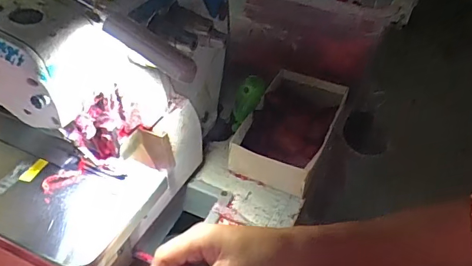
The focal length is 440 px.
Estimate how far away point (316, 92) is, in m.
0.554
